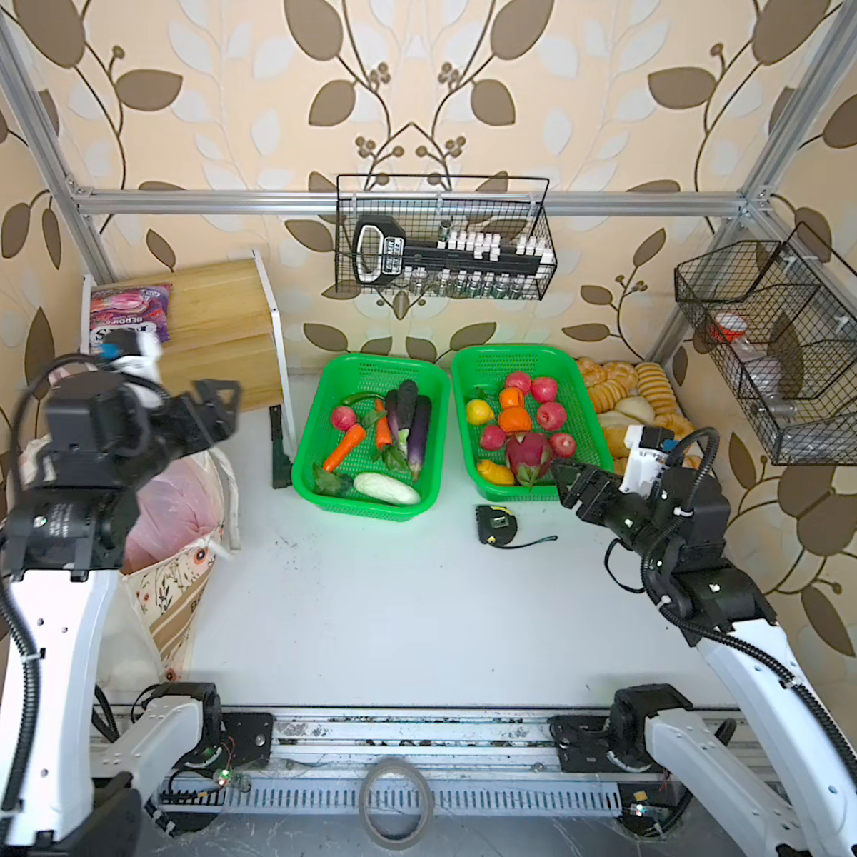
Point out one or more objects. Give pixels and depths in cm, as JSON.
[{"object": "black yellow tape measure", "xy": [495, 524], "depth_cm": 94.8}, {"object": "black white tool set", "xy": [381, 252], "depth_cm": 84.9}, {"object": "green vegetable basket", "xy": [332, 379], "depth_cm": 112.9}, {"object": "yellow lemon", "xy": [478, 413], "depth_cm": 109.0}, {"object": "white cucumber", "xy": [376, 484], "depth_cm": 97.9}, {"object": "black wire side basket", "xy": [763, 310], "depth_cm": 87.0}]
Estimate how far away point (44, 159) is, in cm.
86.1
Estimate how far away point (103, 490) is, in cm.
43.7
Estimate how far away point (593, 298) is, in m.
1.112
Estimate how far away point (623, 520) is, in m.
0.638
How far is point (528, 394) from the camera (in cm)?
112.3
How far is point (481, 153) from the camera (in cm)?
88.0
